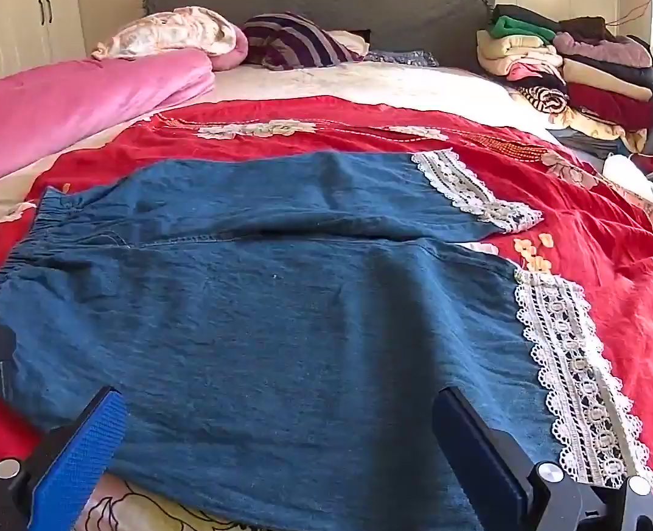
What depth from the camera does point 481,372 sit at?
0.680 ft

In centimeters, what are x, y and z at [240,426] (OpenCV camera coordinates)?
(-4.4, 8.5, 18.1)

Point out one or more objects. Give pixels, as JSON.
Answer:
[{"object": "lace hem", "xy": [573, 376]}]

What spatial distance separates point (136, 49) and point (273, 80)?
500mm

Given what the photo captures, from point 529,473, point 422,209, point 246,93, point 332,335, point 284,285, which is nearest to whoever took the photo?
point 529,473

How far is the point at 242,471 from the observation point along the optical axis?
0.163m

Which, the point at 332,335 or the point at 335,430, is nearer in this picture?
the point at 335,430

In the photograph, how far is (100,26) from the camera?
6.762 ft

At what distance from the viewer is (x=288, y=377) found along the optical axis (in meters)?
0.204

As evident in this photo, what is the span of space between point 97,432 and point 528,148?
64.7 centimetres

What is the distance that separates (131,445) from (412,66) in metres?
1.817

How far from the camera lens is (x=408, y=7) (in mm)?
1687

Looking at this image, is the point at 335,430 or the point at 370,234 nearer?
the point at 335,430

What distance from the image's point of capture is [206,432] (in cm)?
17.7

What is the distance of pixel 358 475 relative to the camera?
0.539ft

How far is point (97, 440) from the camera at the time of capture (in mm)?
78

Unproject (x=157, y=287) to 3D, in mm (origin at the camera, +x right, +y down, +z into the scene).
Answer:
(-123, 15, 255)

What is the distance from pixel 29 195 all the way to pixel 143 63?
62.4cm
